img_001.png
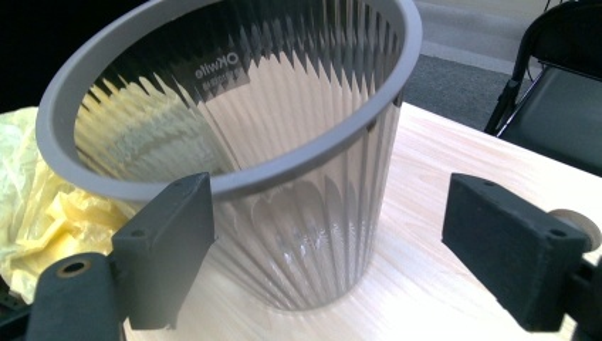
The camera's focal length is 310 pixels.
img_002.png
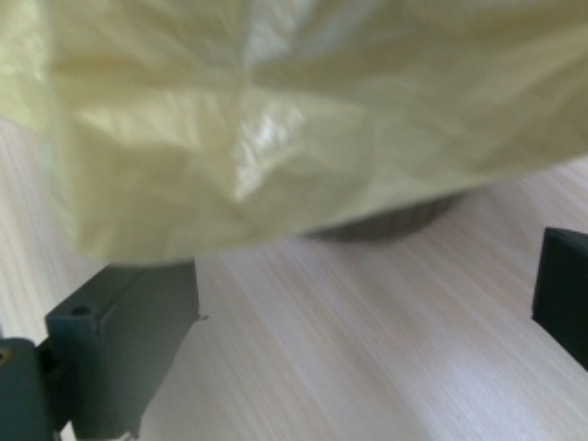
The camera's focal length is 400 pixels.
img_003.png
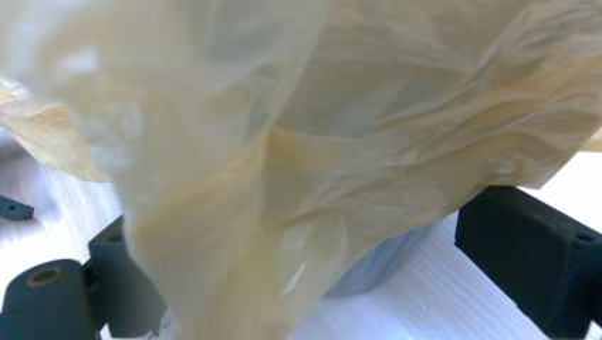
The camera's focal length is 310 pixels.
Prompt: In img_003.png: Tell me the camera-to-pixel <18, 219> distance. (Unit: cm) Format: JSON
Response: {"value_cm": 24.0}

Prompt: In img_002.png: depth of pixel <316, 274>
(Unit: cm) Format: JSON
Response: {"value_cm": 20.5}

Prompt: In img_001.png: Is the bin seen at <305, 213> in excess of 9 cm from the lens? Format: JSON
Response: {"value": true}

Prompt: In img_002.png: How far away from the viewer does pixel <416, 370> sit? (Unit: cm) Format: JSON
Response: {"value_cm": 17.5}

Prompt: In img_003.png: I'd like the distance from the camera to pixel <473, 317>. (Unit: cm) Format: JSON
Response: {"value_cm": 18.6}

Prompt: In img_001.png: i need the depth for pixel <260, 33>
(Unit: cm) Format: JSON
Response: {"value_cm": 26.9}

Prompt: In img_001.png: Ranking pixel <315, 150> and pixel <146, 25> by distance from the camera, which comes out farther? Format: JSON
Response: {"value": "pixel <146, 25>"}

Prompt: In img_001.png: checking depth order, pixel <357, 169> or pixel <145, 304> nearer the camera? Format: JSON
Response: {"value": "pixel <145, 304>"}

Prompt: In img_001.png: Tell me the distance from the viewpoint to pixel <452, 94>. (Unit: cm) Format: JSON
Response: {"value_cm": 138.4}

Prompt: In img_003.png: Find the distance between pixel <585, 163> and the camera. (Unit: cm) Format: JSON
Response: {"value_cm": 25.5}

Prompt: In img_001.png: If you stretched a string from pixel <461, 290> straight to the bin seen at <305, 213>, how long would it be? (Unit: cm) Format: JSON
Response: {"value_cm": 24.2}

